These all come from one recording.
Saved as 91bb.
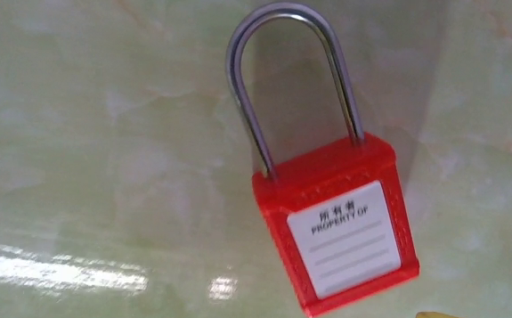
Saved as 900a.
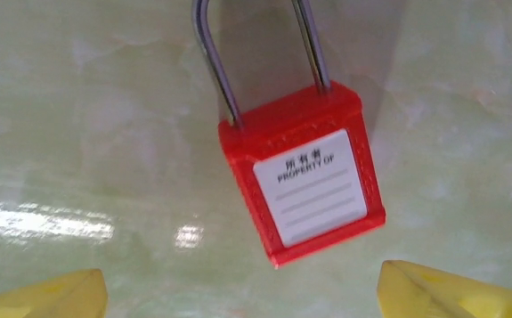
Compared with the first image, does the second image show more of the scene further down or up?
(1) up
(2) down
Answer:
(2)
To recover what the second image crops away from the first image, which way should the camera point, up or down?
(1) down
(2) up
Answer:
(2)
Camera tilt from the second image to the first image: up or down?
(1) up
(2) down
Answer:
(1)
